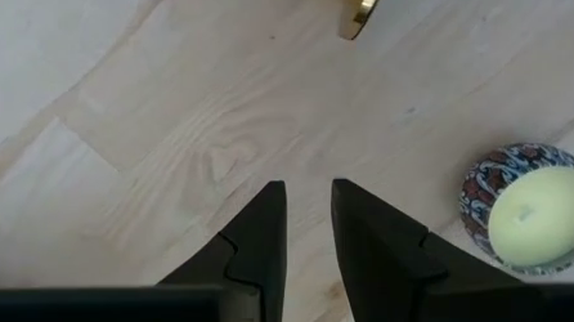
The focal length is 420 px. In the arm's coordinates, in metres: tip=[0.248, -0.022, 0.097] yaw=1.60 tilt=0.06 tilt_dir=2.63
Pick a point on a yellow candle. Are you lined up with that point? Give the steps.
Yellow candle: at (545, 208)
Spot straight below the gripper: (280, 97)
Offset right in the image ≈ 0.125 m
Offset up in the image ≈ -0.048 m
Image right, in the arm's axes = (cos(yaw), sin(yaw)) = (cos(1.60), sin(1.60)) = (-0.029, 1.000)
Image up, in the arm's axes = (-sin(yaw), cos(yaw)) = (-1.000, -0.029)
Move = offset right · image right + offset up · image up = 0.125 · (-0.029, 1.000) + (-0.048) · (-1.000, -0.029) = (0.044, 0.126) m
Goal = tip + move = (0.248, -0.022) + (0.044, 0.126) = (0.292, 0.104) m
Length of the move = √(0.044² + 0.126²) = 0.133 m
Lined up (within 0.02 m)? 0.133 ≥ 0.02, so no
